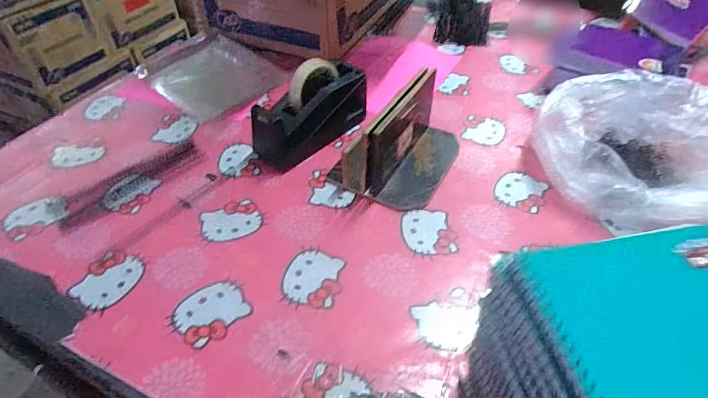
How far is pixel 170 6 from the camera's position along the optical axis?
217.5cm

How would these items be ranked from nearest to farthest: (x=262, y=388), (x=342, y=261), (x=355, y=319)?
1. (x=262, y=388)
2. (x=355, y=319)
3. (x=342, y=261)

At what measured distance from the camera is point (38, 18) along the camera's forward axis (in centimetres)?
170.0

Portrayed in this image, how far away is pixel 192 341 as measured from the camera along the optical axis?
475mm

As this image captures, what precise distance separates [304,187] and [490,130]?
347 millimetres

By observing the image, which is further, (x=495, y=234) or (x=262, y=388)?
(x=495, y=234)

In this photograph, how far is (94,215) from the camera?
615 millimetres

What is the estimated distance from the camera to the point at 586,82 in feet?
2.15

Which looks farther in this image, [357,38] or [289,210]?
[357,38]

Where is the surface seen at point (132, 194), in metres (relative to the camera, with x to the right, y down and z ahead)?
(-0.337, -0.007, 0.640)

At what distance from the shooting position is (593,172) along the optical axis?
1.877ft

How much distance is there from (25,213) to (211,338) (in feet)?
1.21

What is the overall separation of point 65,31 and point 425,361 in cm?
197.6

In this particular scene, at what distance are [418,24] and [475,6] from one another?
0.585 ft

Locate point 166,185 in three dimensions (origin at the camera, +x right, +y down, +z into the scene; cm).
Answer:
(-29.2, -2.1, 65.5)

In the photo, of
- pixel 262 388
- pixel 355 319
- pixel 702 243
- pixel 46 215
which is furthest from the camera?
pixel 46 215

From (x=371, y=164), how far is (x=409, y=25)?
596mm

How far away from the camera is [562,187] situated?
0.61 m

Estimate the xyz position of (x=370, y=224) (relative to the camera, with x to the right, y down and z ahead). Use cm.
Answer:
(2.3, 3.6, 59.1)

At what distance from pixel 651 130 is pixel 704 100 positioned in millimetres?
74

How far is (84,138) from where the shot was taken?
2.436 feet

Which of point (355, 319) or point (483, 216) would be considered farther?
point (483, 216)

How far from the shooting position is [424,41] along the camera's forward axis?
98.0 centimetres
